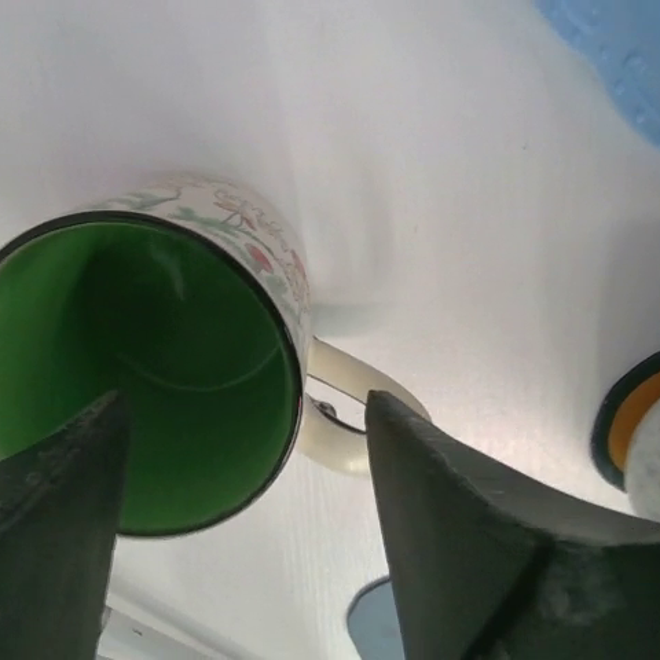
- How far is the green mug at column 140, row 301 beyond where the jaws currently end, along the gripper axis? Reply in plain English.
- The green mug at column 140, row 301 lies ahead of the gripper tips, along the gripper axis, by 9.9 centimeters.
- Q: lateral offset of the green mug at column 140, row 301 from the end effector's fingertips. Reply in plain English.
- Lining my fingers up with the green mug at column 140, row 301 takes a sideways move of 4.9 centimeters to the left.
